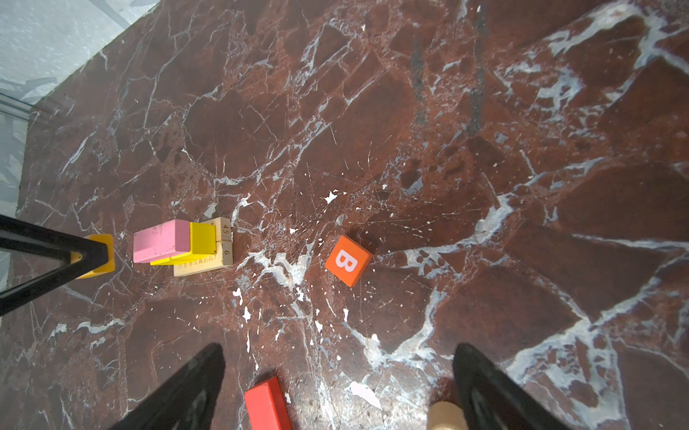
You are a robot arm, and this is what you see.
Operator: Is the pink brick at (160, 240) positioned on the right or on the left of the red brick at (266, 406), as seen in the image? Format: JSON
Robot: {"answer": "left"}
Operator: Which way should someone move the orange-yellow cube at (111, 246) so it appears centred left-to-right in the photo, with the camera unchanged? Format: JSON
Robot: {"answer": "right"}
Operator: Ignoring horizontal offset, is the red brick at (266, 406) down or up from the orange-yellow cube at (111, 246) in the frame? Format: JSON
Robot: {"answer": "down"}
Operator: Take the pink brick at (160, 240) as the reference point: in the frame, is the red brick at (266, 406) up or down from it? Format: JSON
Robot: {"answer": "down"}
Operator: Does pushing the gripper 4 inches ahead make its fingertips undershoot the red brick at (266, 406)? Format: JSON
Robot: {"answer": false}
